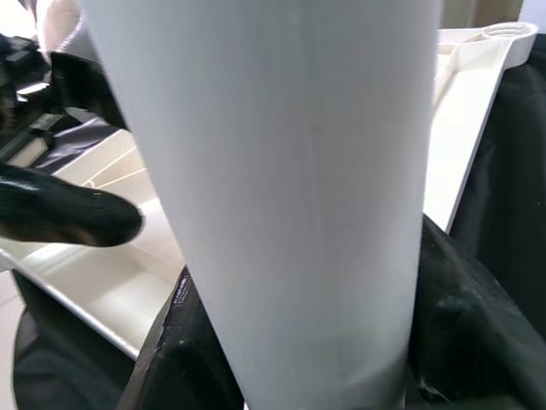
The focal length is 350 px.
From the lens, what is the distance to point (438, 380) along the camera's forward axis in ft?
0.20

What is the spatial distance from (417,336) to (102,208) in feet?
0.34

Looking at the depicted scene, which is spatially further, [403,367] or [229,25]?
[403,367]

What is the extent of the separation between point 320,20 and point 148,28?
2.0cm

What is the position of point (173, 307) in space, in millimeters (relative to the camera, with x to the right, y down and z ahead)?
(-19, 20, 65)

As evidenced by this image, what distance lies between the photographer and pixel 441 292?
0.192 feet

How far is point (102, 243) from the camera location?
4.74 inches

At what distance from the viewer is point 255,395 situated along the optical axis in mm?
62

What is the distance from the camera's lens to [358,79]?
43mm

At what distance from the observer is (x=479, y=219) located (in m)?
0.23

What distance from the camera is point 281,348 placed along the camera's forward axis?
0.06 metres

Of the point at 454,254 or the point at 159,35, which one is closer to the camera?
the point at 159,35

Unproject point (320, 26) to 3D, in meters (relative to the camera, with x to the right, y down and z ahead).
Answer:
(0.005, -0.020, 0.039)

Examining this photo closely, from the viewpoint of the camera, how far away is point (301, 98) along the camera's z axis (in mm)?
43

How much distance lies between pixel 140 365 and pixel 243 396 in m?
0.02

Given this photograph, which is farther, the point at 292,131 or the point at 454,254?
the point at 454,254

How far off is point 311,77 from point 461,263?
0.148ft

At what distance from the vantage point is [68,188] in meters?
0.11

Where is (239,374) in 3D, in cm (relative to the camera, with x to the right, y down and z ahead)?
(-0.6, 3.1, 6.2)

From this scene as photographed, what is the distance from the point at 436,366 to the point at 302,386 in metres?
0.02
